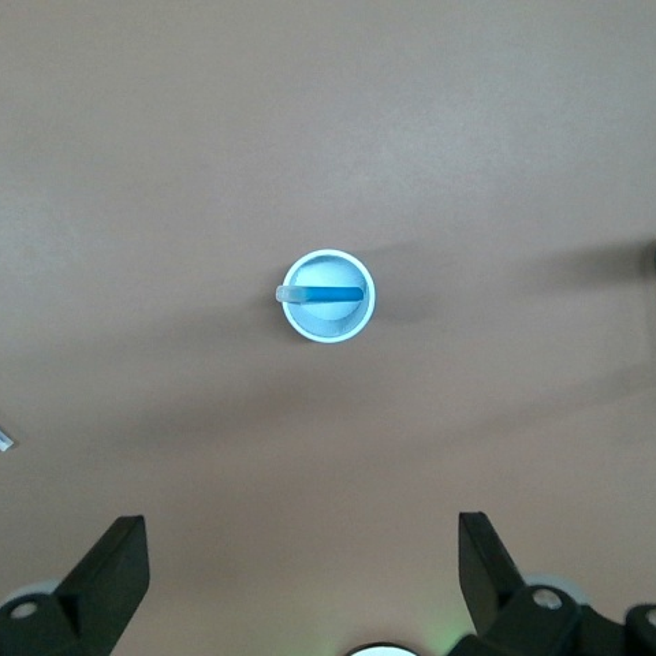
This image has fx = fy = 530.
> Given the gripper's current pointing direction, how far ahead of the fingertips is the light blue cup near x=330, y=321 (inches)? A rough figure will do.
17 inches
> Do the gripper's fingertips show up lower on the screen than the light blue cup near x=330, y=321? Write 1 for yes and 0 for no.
1
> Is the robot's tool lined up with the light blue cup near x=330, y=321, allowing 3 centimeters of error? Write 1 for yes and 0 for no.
1
